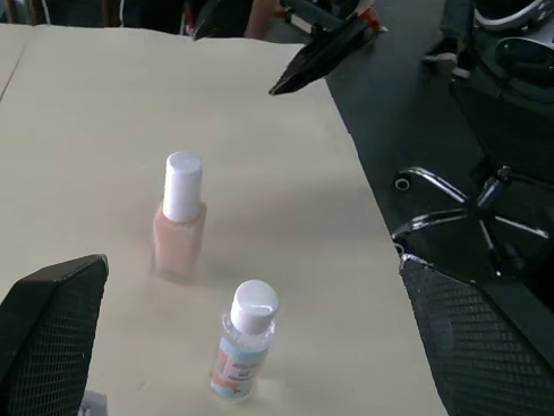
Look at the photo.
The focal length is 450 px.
If the robot grabbed at the view's centre and missed the beige bottle near (179, 221), which way should the next attempt move, right or left?
=> left
In top-left-origin pixel coordinates, would checking whether the y of the white cap near (254, 308) is below the y of the beige bottle near (179, 221) numerically return true?
=> no
Which direction of camera yaw, right or left, would bring the beige bottle near (179, 221) closer to the middle of the image?
=> left
